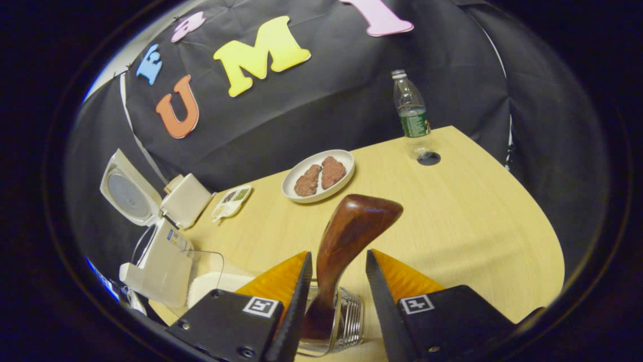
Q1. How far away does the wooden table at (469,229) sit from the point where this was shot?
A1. 17.9 centimetres

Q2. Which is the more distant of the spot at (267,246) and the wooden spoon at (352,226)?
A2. The spot at (267,246)

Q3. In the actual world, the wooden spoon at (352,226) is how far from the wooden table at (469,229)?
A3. 21.4 centimetres

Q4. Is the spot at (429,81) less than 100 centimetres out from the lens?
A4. Yes

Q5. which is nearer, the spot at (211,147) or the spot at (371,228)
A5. The spot at (371,228)

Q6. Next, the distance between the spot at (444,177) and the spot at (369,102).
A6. 39.0 centimetres

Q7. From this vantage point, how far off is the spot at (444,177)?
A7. 28.3 centimetres

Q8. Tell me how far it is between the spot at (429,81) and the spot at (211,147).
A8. 92.3 centimetres

